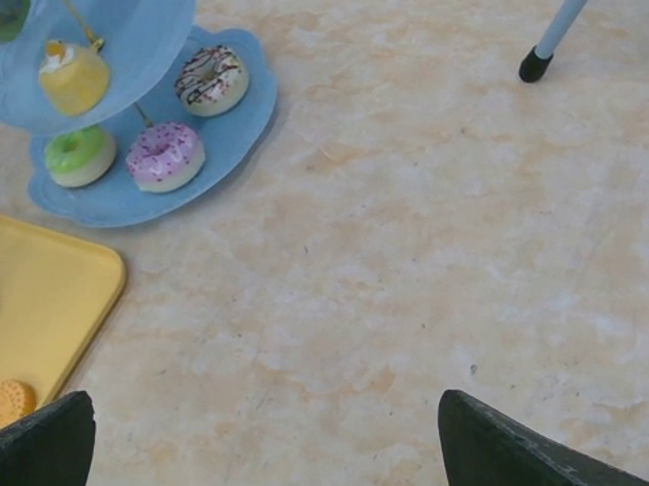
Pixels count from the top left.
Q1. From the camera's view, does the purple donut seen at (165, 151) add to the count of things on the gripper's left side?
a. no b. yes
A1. b.

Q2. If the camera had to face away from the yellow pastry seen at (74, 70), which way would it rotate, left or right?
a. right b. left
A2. a.

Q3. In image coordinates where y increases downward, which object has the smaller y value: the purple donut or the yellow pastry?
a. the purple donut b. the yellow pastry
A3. b.

